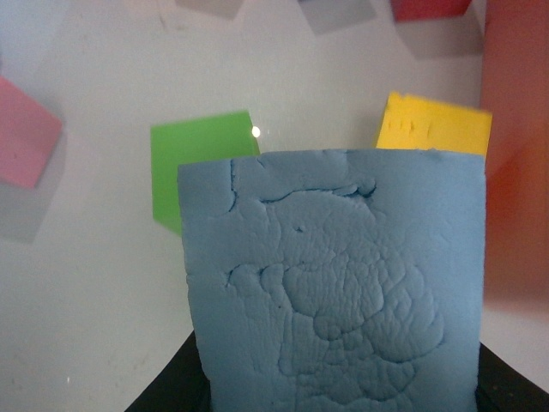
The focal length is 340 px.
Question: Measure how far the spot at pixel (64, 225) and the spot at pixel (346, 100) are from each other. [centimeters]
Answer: The straight-line distance between the spot at pixel (64, 225) and the spot at pixel (346, 100) is 24.3 centimeters.

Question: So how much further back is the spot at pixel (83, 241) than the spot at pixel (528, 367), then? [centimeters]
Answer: From the camera, the spot at pixel (83, 241) is more distant than the spot at pixel (528, 367) by 4.7 centimeters.

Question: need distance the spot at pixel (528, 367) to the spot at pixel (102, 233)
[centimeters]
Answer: A string stretched from the spot at pixel (528, 367) to the spot at pixel (102, 233) would measure 30.5 centimeters.

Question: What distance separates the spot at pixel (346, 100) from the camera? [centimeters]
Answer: Along the camera's viewing axis, the spot at pixel (346, 100) is 27.6 centimeters out.

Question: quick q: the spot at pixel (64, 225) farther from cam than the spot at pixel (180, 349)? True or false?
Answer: True.

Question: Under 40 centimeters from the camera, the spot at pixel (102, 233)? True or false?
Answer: True.

